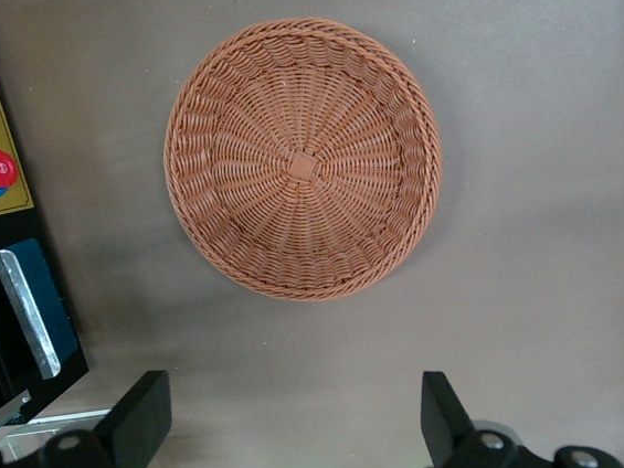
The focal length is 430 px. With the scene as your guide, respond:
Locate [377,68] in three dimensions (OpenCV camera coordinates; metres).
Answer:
(0.065, -0.162, 0.421)

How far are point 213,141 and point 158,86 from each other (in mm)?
91

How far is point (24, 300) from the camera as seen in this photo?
468mm

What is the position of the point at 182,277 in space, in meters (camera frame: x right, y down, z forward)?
(-0.167, 0.057, 0.564)

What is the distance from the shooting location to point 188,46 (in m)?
0.485

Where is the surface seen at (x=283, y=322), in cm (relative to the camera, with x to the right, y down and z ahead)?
(-3.7, 11.7, 56.4)

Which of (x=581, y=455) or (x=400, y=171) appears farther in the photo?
(x=400, y=171)

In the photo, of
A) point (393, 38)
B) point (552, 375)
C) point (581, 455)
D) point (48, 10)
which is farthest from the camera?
point (552, 375)

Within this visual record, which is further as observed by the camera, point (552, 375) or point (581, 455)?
point (552, 375)

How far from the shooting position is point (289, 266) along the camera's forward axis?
516 millimetres

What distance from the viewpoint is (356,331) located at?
1.816 ft

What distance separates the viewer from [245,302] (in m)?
0.562

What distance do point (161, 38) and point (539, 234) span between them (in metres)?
0.486

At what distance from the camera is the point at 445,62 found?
1.487ft

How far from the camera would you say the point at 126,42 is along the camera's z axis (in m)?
0.492

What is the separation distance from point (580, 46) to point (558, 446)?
1.657ft

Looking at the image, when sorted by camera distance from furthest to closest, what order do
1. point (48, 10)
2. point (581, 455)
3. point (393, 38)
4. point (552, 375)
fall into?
point (552, 375), point (48, 10), point (393, 38), point (581, 455)

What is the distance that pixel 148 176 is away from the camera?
0.532 metres

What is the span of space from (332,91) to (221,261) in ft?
0.743

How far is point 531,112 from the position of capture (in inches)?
17.90

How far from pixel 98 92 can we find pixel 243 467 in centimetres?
55.1

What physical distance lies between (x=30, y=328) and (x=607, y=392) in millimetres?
697
